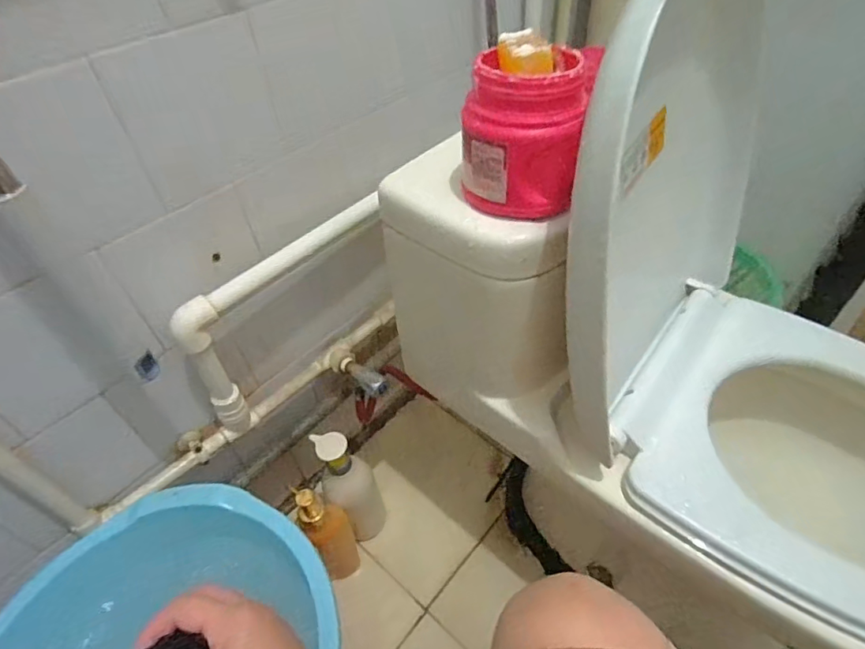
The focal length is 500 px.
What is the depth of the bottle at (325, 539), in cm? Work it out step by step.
Endpoints: (297, 487), (351, 575)
True size ≈ 15.7 cm
Size in the image = sqrt((351 - 297)^2 + (575 - 487)^2) = 103 px
Depth = focal length * true size / size in the image = 500 * 15.7 / 103 = 76.2 cm
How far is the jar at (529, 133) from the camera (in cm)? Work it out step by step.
Endpoints: (498, 46), (498, 217)
True size ≈ 13.5 cm
Size in the image = 217 - 46 = 171 px
Depth = focal length * true size / size in the image = 500 * 13.5 / 171 = 39.5 cm
